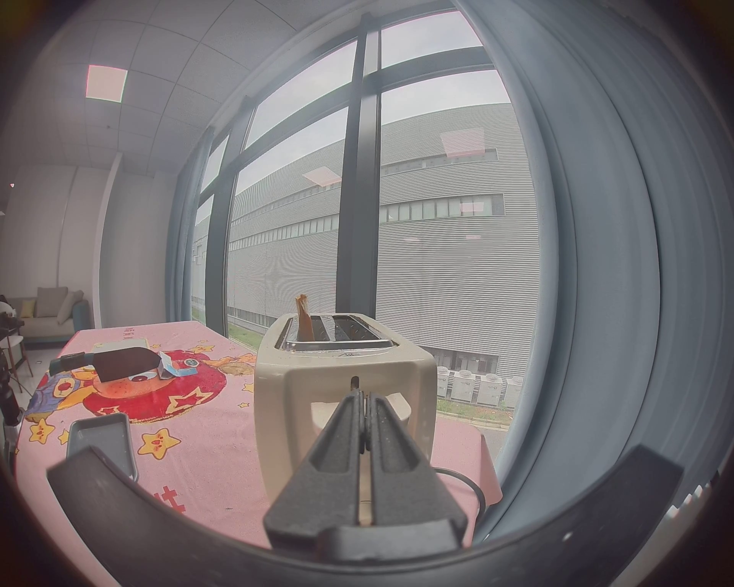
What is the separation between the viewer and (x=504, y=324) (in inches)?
19.31

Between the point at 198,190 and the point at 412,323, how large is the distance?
102.88 inches

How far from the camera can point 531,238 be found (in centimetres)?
44.1

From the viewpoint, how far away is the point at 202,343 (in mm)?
527

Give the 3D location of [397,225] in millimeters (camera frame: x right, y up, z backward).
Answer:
(105, 231, -658)

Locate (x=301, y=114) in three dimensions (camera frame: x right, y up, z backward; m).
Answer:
(-0.402, 1.112, -0.937)

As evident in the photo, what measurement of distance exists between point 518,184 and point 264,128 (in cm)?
187.3

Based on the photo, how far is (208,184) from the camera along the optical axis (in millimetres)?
1656

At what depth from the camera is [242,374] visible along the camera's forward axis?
0.37 metres

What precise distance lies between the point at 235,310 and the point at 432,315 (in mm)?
1366

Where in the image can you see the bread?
(302, 318)

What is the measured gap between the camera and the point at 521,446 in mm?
296

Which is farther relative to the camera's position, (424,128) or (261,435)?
(424,128)

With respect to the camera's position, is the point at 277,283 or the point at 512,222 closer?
the point at 512,222

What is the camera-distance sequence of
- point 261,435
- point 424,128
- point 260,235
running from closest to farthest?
point 261,435
point 424,128
point 260,235

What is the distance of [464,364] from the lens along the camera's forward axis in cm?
55.2

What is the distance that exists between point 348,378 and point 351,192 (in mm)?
704

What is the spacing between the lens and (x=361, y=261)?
69.3 cm
